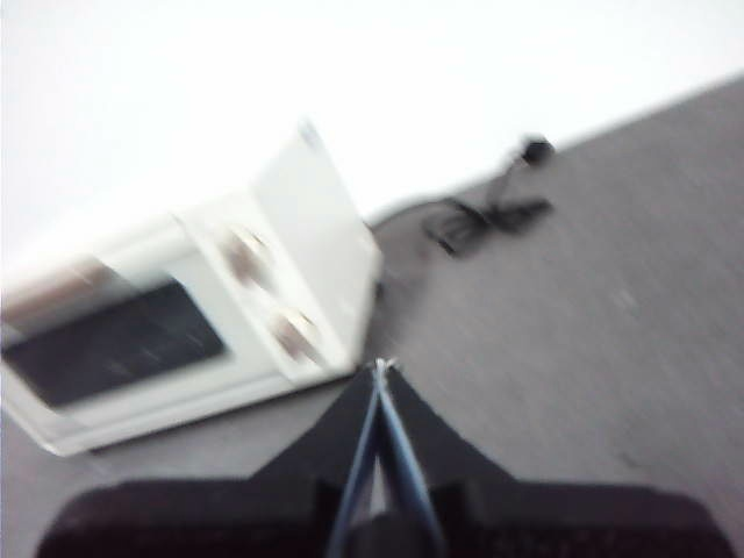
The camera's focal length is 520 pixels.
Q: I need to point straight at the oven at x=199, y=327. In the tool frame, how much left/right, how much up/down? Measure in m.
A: left by 0.151, down by 0.125
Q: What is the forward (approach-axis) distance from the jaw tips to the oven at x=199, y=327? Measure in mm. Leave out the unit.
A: 279
